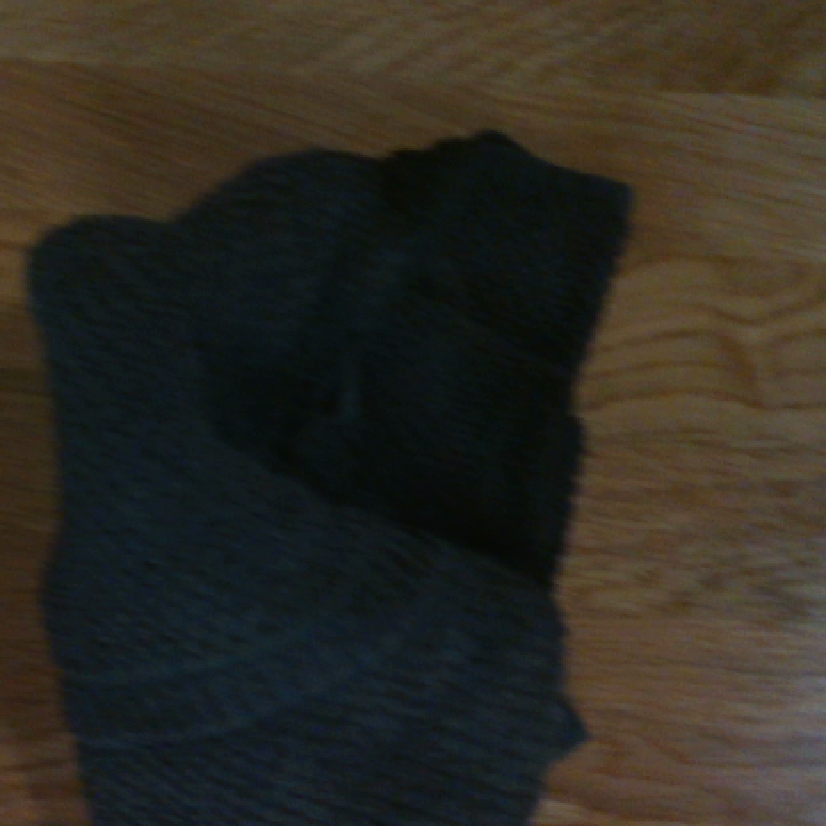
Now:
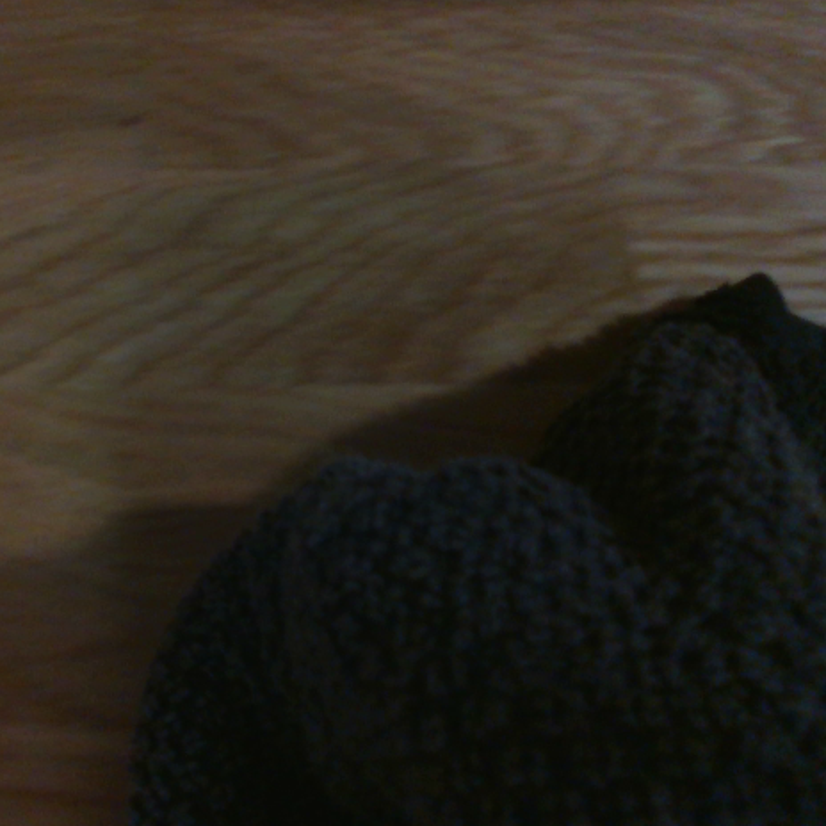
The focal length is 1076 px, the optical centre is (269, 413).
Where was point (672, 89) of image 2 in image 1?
out of view
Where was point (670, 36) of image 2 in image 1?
out of view
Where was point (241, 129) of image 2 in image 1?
out of view
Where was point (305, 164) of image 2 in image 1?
out of view
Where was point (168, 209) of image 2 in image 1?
out of view
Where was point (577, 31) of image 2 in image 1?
out of view
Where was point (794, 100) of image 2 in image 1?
out of view
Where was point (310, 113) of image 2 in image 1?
out of view
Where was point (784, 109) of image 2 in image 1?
out of view
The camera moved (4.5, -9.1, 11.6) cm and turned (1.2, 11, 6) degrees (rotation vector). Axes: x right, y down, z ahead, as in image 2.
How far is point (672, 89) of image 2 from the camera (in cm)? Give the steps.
Same point in image 1: out of view, so can't triangulate
Estimated depth ≈ 24.3 cm
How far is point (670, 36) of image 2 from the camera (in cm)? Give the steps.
Same point in image 1: out of view, so can't triangulate
Estimated depth ≈ 24.7 cm
